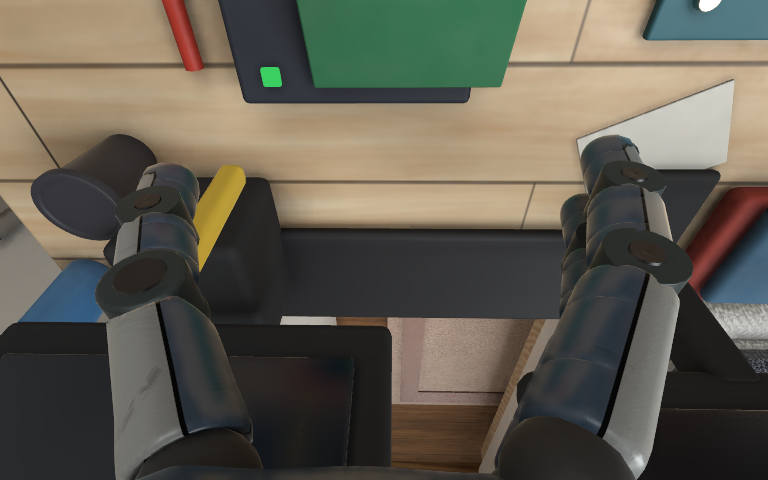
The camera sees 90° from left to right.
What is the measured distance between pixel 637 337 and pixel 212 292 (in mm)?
358

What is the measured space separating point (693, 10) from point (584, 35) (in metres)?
0.075

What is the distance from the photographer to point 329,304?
1.726 ft

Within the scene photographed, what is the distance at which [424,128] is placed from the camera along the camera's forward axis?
0.371 meters

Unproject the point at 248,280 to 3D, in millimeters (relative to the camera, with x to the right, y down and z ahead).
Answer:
(-123, 37, 352)

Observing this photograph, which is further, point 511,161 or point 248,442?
point 511,161

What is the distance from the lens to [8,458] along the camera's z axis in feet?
0.847

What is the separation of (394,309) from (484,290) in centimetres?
12.3

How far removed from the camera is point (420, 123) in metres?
0.368

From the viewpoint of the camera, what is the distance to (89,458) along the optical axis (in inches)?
10.14

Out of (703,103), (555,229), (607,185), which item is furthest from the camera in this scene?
(555,229)

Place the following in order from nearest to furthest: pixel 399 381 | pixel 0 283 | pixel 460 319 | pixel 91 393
pixel 91 393 < pixel 0 283 < pixel 460 319 < pixel 399 381

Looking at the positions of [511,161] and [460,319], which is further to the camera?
[460,319]

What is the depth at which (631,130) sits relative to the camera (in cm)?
36.5

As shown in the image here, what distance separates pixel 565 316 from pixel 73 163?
0.405 meters

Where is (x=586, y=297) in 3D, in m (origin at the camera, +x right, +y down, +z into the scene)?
(0.034, 0.010, 0.066)

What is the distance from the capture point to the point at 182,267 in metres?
0.080

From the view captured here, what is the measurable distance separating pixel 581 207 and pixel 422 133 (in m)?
0.278

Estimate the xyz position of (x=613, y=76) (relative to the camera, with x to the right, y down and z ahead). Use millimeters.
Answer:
(199, -142, 335)

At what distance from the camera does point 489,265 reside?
469mm

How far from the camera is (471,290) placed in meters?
0.501

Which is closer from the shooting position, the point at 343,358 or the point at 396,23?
the point at 396,23

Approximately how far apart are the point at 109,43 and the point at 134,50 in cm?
2.0
